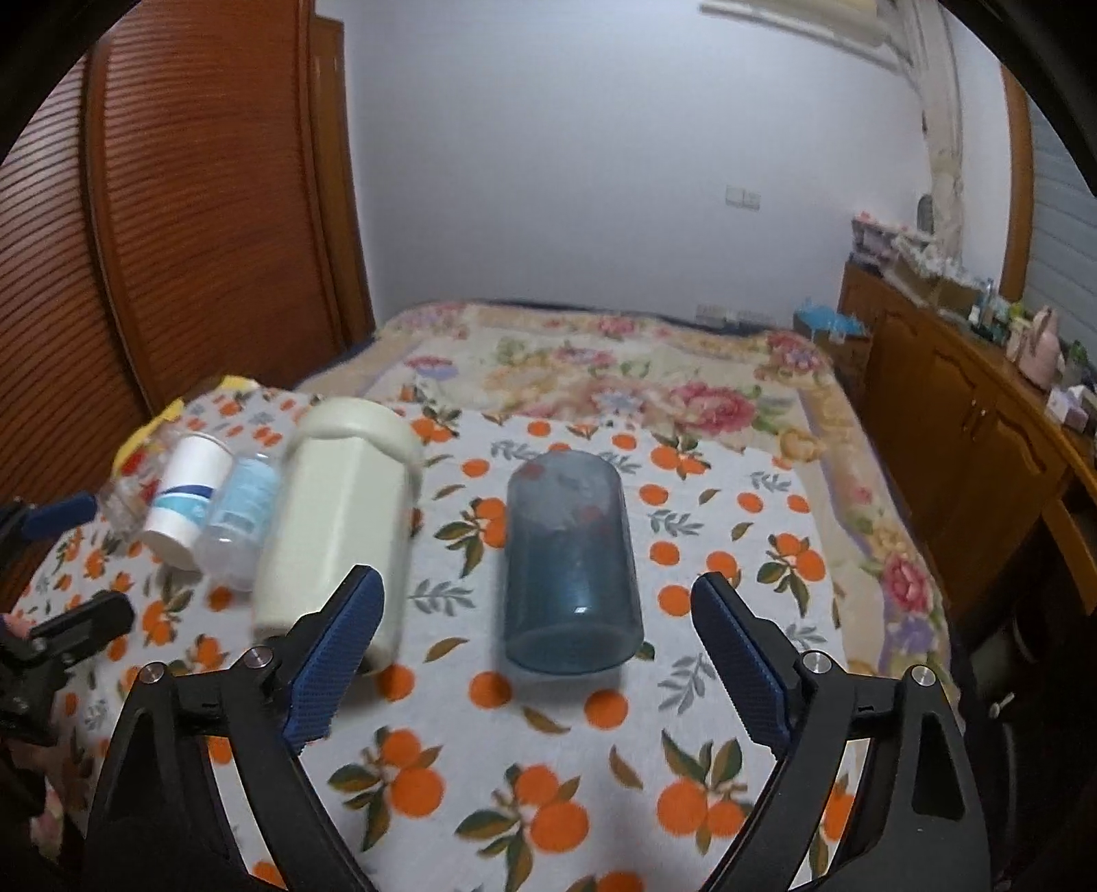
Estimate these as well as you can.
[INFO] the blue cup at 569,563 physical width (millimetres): 62
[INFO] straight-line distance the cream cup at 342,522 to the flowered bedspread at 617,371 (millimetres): 904
